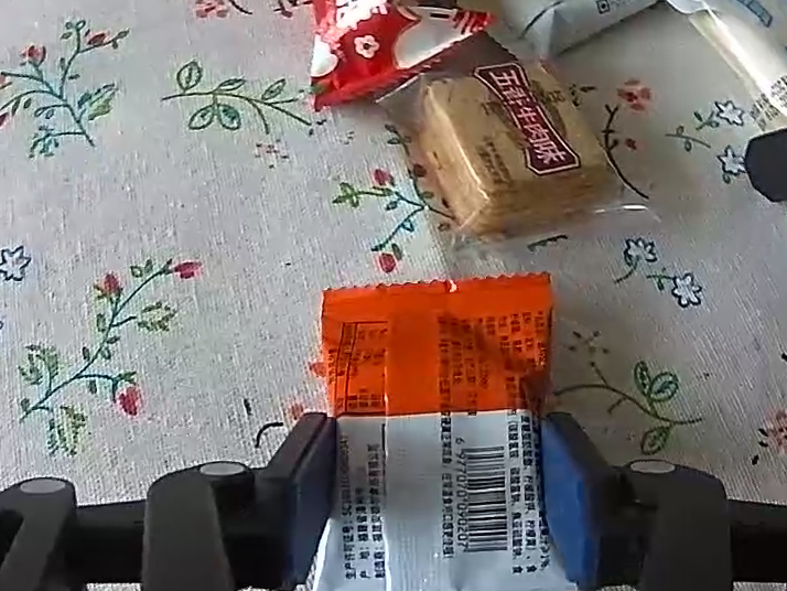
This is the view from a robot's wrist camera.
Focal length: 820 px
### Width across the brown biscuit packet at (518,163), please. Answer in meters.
0.039

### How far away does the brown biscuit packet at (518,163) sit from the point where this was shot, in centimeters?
18.6

